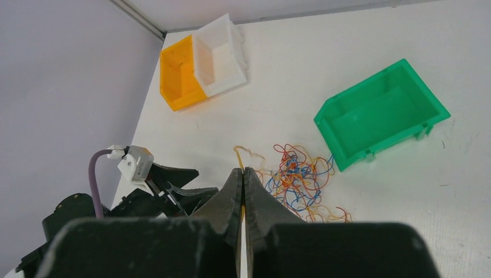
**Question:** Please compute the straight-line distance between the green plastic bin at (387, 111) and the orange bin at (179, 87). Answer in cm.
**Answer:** ~55.7 cm

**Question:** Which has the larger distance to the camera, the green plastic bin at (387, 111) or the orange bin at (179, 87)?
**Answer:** the orange bin

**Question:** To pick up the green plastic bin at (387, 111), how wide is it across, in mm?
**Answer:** ~120 mm

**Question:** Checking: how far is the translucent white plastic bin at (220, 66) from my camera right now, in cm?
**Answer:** ~70.2 cm

